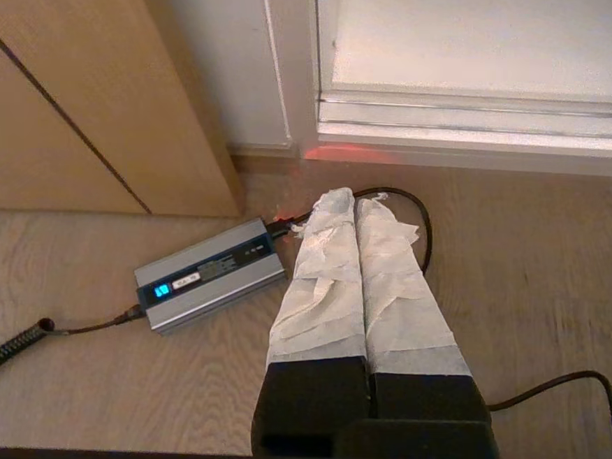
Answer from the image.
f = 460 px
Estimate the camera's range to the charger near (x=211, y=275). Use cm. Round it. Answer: Somewhere near 73 cm.
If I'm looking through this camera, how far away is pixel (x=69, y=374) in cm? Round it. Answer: Estimated at 74 cm.
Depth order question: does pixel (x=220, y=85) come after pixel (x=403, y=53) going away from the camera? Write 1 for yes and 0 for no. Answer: 0
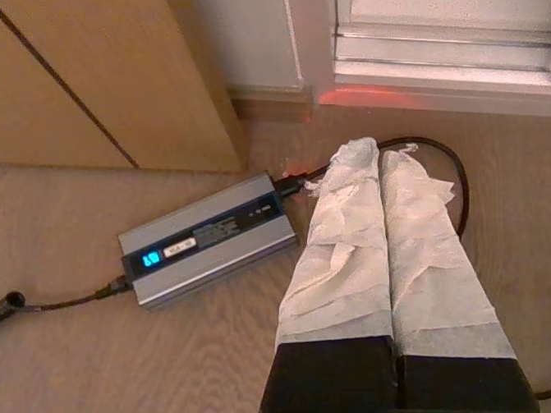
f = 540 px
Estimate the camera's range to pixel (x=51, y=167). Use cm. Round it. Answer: Somewhere near 88 cm.
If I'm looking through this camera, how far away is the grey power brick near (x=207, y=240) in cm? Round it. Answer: Estimated at 74 cm.
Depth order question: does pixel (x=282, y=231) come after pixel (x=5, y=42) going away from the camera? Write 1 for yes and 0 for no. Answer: 1
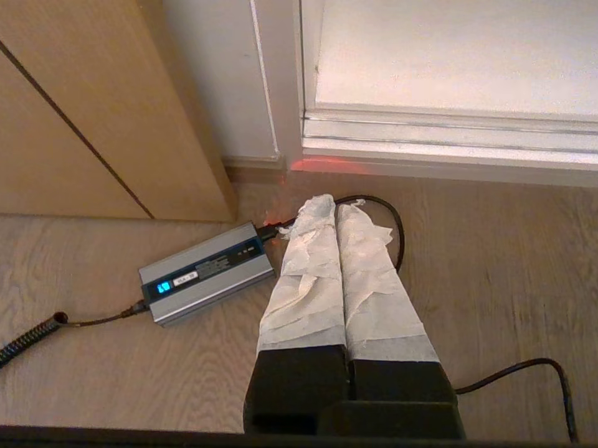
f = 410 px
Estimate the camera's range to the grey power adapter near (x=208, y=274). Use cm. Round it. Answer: Somewhere near 73 cm.
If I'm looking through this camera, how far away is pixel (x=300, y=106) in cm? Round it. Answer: Estimated at 69 cm.
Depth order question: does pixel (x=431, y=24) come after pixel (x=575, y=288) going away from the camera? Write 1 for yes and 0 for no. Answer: 1
